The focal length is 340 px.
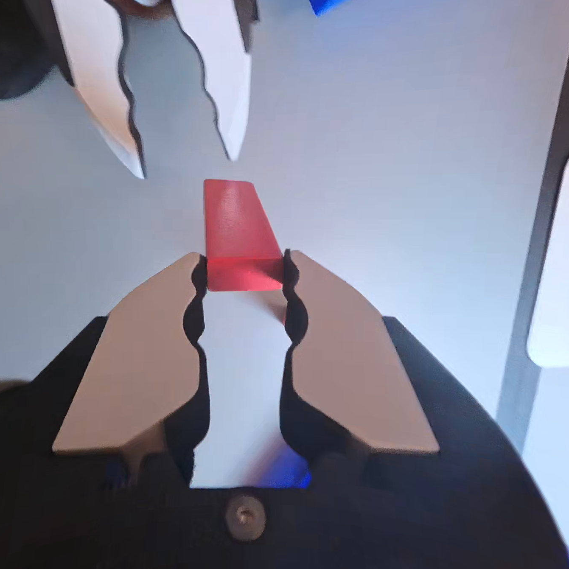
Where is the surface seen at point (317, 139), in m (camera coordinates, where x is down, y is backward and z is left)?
(-0.119, -0.283, -0.024)

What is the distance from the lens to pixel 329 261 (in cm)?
31.0

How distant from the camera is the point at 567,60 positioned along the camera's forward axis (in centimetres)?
33.1

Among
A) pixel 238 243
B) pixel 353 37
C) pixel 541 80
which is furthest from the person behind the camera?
pixel 541 80

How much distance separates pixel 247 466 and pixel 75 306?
0.219 meters

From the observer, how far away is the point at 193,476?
31.9cm

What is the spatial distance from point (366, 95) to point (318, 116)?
44 mm

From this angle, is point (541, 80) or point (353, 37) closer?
point (353, 37)

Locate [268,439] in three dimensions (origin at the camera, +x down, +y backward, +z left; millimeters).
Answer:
(150, -333, 18)

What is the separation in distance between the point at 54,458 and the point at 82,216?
23.5cm

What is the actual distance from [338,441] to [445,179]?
0.313 m

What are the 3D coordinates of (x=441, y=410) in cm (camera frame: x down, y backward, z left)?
(2.5, -7.4, -3.1)

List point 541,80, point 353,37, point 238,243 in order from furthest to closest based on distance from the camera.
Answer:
point 541,80 > point 353,37 > point 238,243

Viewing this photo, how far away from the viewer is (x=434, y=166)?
1.043 feet

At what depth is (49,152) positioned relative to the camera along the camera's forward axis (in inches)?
9.02

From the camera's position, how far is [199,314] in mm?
100

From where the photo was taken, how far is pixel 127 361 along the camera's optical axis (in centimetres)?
7.7

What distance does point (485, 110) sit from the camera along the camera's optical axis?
12.57 inches

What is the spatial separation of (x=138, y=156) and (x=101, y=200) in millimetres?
85

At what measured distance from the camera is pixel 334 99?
0.919 feet
